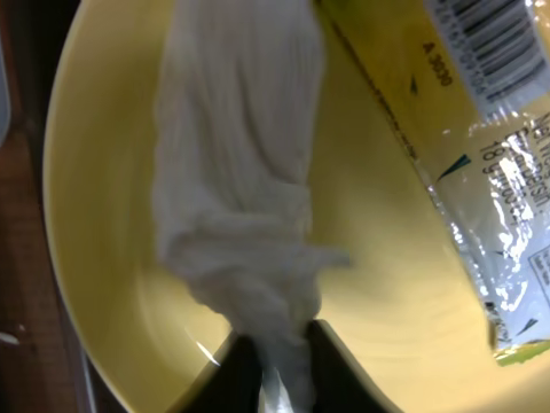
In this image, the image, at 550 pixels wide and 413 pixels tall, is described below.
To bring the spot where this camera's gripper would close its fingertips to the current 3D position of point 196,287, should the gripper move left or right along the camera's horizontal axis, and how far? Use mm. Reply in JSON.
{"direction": "left", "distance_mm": 19}

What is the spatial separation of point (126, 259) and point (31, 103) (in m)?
0.045

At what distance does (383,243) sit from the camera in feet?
0.357

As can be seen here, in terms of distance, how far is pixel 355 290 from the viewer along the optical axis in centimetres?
11.2

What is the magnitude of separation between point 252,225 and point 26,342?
79 mm

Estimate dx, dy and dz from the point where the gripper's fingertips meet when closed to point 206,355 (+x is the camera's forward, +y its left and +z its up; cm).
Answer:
(1.4, 2.0, -1.0)

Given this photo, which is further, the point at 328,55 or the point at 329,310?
the point at 329,310

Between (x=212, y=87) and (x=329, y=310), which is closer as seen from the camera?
(x=212, y=87)

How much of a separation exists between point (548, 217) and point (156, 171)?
9.3 centimetres

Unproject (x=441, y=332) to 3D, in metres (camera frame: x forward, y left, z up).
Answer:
(0.118, -0.053, -0.040)

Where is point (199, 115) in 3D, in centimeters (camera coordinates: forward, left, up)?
(8.5, 1.7, 2.1)

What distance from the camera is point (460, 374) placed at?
12.2 cm

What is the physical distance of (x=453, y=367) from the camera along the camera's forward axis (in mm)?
121

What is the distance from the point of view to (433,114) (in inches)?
3.20

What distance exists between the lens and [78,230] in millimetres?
85

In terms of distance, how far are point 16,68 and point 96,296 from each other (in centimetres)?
5.8

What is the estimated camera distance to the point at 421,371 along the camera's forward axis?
0.395ft

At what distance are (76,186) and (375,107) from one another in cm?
7.3

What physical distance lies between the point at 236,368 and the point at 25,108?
81 millimetres

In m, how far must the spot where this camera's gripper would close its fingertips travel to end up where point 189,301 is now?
0.027

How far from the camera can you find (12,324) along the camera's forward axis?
10.7 cm

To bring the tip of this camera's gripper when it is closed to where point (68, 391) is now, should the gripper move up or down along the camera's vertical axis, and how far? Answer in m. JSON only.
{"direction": "down", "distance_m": 0.022}

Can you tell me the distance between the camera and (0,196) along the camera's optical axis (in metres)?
0.097

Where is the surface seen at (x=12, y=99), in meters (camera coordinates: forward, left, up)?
(0.090, 0.064, 0.026)
